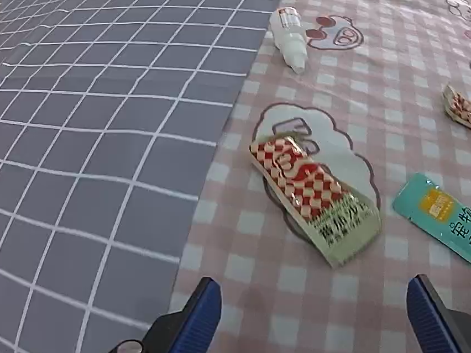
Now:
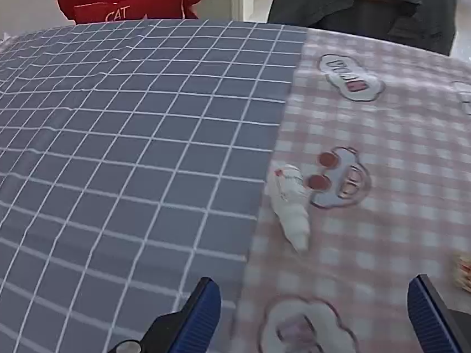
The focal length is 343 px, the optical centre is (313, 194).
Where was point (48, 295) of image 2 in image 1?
[44, 117]
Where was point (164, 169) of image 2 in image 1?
[172, 23]
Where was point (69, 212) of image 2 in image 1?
[76, 57]
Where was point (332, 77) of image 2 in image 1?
out of view
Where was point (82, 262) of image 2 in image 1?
[84, 88]
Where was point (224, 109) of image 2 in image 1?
out of view
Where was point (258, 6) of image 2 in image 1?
out of view
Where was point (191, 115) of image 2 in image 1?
out of view
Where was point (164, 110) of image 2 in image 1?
out of view
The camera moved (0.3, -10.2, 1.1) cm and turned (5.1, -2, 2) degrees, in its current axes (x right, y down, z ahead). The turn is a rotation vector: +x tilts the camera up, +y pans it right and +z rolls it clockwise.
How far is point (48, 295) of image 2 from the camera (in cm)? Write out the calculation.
In image 1: (44, 117)
Lens distortion: too large to triangulate
Depth ≈ 17.9 cm
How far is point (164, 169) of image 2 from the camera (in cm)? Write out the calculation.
In image 1: (172, 23)
Lens distortion: too large to triangulate
Depth ≈ 26.0 cm
